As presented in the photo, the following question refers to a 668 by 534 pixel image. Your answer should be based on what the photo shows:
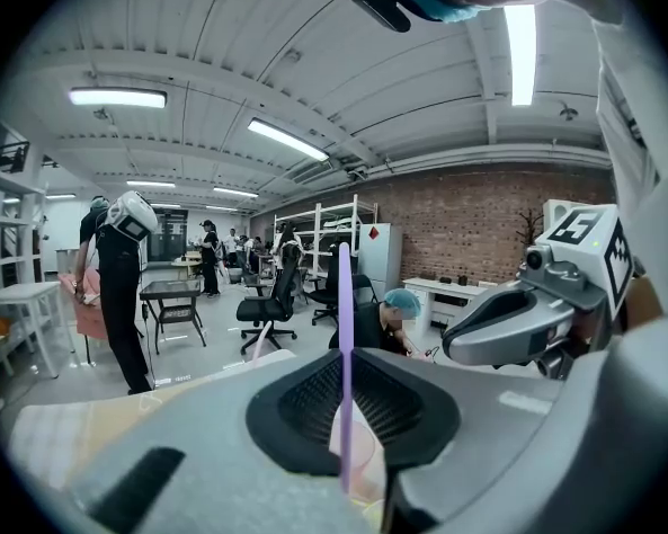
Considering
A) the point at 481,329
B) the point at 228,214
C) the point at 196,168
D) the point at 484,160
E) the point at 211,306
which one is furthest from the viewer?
the point at 228,214

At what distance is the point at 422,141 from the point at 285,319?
3328mm

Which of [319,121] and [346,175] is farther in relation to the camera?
[346,175]

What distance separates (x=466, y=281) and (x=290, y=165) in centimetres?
415.8

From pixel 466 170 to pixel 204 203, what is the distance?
22.969ft

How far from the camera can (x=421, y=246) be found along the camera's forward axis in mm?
2671

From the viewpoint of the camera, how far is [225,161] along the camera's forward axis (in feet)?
9.364

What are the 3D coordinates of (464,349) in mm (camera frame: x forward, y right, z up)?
(106, 103, -66)

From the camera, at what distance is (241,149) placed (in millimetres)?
2765

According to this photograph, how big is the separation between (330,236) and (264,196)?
9.589 feet

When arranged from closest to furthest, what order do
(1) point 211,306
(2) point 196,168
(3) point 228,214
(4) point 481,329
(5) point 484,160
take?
(4) point 481,329
(5) point 484,160
(1) point 211,306
(2) point 196,168
(3) point 228,214

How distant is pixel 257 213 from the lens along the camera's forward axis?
5.888 m

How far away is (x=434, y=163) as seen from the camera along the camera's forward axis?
7.146 feet

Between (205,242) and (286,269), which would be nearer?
(286,269)

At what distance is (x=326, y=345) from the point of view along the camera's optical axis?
1.920m

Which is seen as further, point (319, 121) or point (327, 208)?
point (327, 208)

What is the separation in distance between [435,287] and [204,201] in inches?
267.07

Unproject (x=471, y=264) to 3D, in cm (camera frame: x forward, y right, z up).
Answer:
(212.3, 204.8, 4.6)

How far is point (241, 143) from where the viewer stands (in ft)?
8.401

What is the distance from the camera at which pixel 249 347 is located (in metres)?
1.728

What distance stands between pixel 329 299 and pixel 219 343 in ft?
4.923

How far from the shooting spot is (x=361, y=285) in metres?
2.355

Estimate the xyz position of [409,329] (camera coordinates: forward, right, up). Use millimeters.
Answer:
(2410, 1161, -971)
